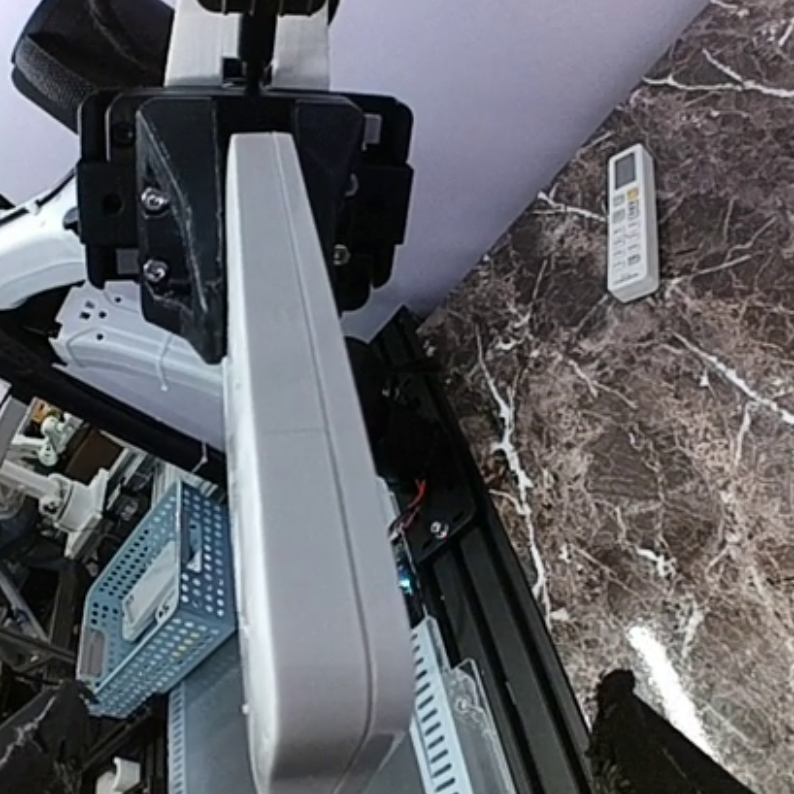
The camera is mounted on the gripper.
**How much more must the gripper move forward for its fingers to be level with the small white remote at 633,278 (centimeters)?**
36.7 cm

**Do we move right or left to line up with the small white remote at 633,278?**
right

